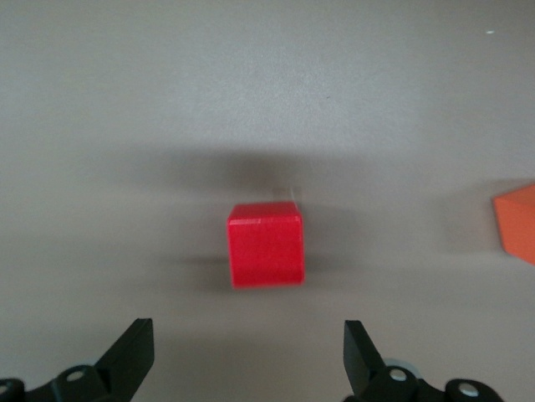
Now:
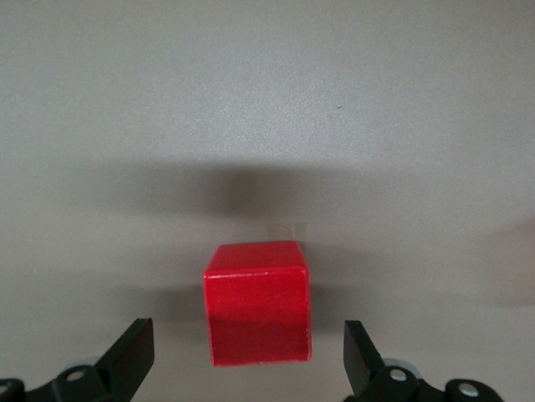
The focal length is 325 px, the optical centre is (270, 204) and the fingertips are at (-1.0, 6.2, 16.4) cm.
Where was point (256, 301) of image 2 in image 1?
[264, 241]
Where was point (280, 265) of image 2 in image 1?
[282, 216]
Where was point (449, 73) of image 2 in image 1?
[414, 70]
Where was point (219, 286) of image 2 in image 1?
[237, 230]
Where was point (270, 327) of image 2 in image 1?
[274, 260]
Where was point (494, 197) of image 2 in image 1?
[448, 167]
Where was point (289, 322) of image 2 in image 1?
[288, 255]
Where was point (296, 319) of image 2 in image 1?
[293, 254]
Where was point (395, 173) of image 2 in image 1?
[371, 149]
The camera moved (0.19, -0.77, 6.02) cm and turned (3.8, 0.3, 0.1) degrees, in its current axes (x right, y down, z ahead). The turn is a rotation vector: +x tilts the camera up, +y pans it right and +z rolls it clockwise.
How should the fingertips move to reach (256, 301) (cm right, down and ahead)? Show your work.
In image 1: (264, 241)
Lens distortion: small
Corrected for the turn = (264, 241) rotated by (-3.8, -0.3, -0.1) degrees = (262, 263)
Disparity in y = 263 - 301 = -38 px
Pixels from centre = 263 - 204 = 59 px
Depth = (focal length · move down - pixels from centre · move ahead) / disparity = (325 · (-0.77) - 59 · 6.02) / (-38) = (-250.25 - 355.18) / (-38) = -605.43 / (-38) = 15.9 cm
Right of the camera = (x - centre x) · depth / focal length = (256 - 270) · 15.9 / 325 = -0.7 cm
Down from the camera = (y - centre y) · depth / focal length = (301 - 204) · 15.9 / 325 = 4.7 cm
From the fingertips = (right, down, depth) - fingertips = (-0.7, 4.7, 15.9) - (-1.0, 6.2, 16.4) = (0.3, -1.5, -0.5) cm
Between the fingers? maybe
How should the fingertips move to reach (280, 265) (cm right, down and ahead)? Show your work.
In image 1: (282, 216)
Lens distortion: small
Corrected for the turn = (282, 216) rotated by (-3.8, -0.3, -0.1) degrees = (280, 238)
Disparity in y = 238 - 265 = -27 px
Pixels from centre = 238 - 204 = 34 px
Depth = (focal length · move down - pixels from centre · move ahead) / disparity = (325 · (-0.77) - 34 · 6.02) / (-27) = (-250.25 - 204.68) / (-27) = -454.93 / (-27) = 16.8 cm
Right of the camera = (x - centre x) · depth / focal length = (280 - 270) · 16.8 / 325 = 0.5 cm
Down from the camera = (y - centre y) · depth / focal length = (265 - 204) · 16.8 / 325 = 3.2 cm
From the fingertips = (right, down, depth) - fingertips = (0.5, 3.2, 16.8) - (-1.0, 6.2, 16.4) = (1.5, -3.0, 0.4) cm
Between the fingers? no
